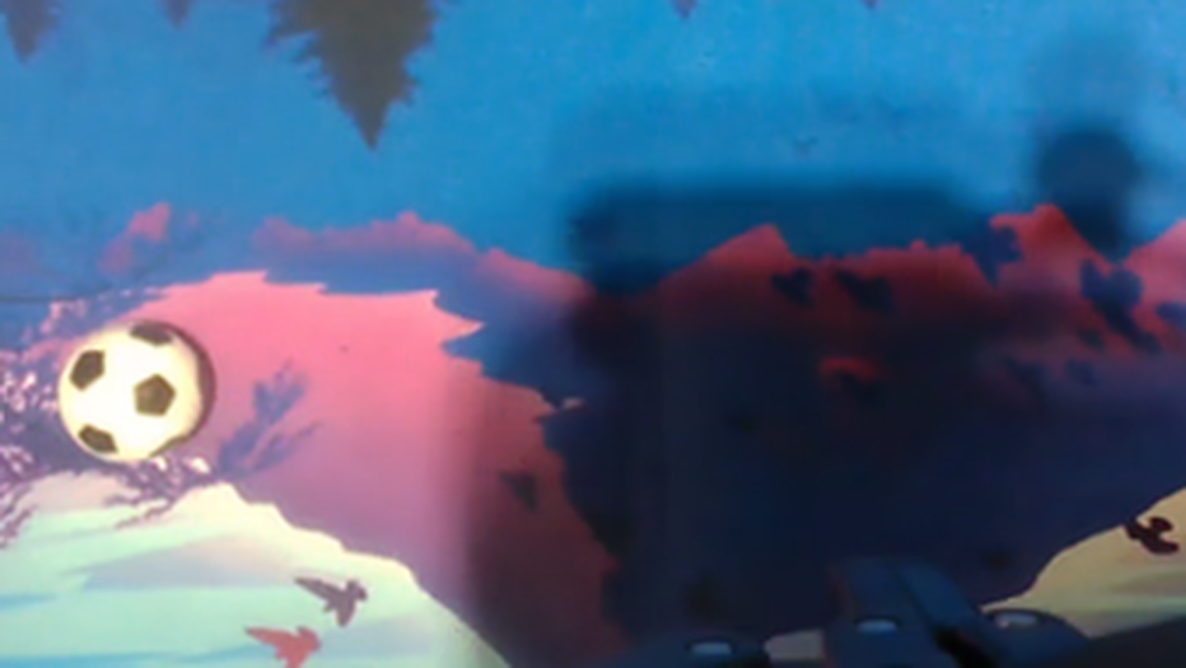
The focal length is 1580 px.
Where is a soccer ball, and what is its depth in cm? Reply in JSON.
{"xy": [138, 372], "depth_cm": 39.4}
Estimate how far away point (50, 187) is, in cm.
41.6
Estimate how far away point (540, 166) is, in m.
0.417
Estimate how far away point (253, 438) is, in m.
0.430
